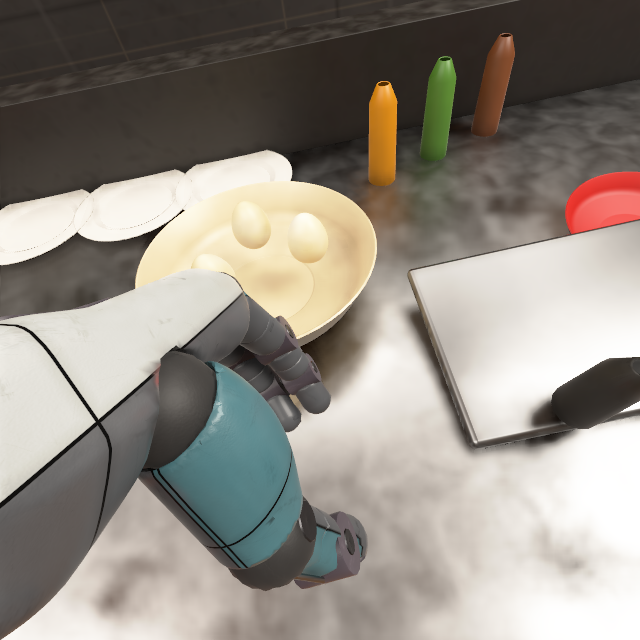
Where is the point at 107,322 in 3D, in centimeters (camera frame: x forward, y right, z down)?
(8.5, -4.9, 0.1)

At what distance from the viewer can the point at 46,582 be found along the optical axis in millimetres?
63

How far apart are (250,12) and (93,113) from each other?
1.09 m

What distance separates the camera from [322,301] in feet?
1.88

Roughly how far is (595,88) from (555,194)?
466 millimetres

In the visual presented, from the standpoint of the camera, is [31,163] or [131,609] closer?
[131,609]

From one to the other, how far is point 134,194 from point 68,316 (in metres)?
0.89

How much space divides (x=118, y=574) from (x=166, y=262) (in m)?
0.42

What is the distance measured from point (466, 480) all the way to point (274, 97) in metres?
0.80

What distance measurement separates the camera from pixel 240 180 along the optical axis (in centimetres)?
82.3

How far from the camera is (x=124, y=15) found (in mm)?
1404

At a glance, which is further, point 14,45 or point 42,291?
point 14,45

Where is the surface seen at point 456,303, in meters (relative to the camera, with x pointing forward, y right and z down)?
(0.504, 0.186, -0.022)

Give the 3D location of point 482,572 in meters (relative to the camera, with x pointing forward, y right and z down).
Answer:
(0.360, 0.158, 0.246)

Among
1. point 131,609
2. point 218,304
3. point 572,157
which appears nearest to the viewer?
point 218,304

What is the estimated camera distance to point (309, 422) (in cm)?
47.4

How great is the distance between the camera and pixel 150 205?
0.81 meters

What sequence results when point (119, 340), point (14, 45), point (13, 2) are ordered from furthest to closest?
1. point (14, 45)
2. point (13, 2)
3. point (119, 340)

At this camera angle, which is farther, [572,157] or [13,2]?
[13,2]

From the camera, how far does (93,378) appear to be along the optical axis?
0.07m

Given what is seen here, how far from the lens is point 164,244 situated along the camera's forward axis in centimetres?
60.8

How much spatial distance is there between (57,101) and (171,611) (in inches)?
34.63

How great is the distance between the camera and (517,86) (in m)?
0.87
